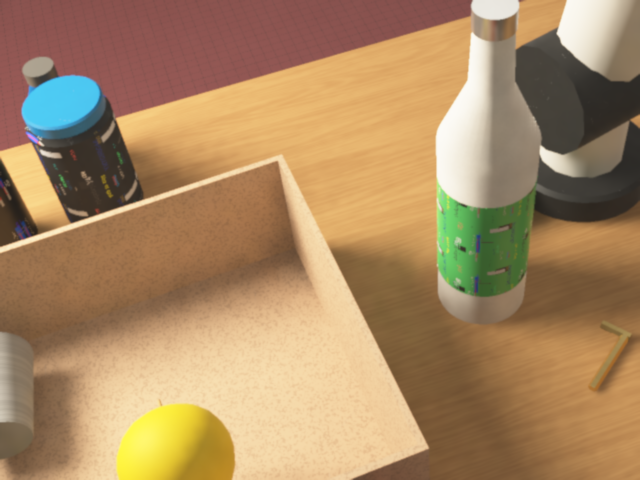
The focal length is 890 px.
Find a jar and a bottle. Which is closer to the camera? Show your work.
Jar: at (81, 147), depth ~ 80.2 cm
Bottle: at (486, 177), depth ~ 63.6 cm
Comparison: 63.6 < 80.2
Answer: bottle
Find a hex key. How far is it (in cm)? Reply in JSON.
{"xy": [611, 355], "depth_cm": 73.3}
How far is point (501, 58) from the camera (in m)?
0.585
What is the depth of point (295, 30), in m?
2.108
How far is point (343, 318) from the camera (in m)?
0.704
